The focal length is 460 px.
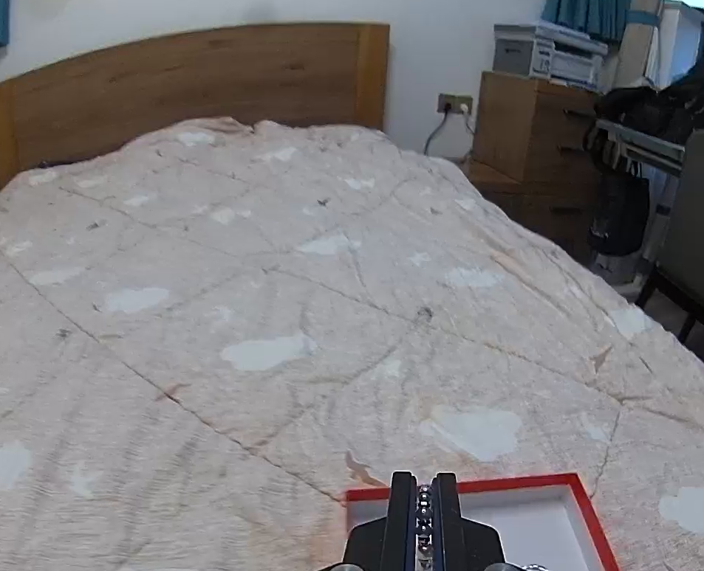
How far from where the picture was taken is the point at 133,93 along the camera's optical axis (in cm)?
141.3

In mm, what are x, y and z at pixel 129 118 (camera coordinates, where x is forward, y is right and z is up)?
(1445, -818, 634)

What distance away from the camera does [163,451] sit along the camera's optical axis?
0.404 m

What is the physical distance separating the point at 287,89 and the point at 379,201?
33.20 inches

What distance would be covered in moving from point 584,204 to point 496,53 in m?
0.772

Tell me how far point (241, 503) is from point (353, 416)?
154 mm

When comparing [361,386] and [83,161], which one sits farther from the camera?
[83,161]

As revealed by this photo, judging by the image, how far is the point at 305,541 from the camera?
31.9cm

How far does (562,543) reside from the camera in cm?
31.1

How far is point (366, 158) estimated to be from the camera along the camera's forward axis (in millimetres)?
1234

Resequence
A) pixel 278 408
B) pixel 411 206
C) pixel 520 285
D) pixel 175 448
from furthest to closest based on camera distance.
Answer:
pixel 411 206 → pixel 520 285 → pixel 278 408 → pixel 175 448

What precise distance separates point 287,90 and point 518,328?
53.41 inches

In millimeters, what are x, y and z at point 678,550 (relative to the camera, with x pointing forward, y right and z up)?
(278, 291, -230)

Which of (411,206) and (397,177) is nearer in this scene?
(411,206)

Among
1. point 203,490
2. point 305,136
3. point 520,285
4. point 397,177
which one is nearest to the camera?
point 203,490

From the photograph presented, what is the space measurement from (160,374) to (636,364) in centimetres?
61.1

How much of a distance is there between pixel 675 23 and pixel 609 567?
2.190 meters

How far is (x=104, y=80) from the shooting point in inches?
53.47

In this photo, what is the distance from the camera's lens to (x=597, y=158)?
1544mm

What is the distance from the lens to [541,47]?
1.506 meters

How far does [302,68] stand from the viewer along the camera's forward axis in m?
1.563

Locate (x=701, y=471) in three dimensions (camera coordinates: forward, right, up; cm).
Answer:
(35.3, 37.5, -18.7)

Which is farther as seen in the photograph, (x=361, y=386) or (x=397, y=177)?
(x=397, y=177)
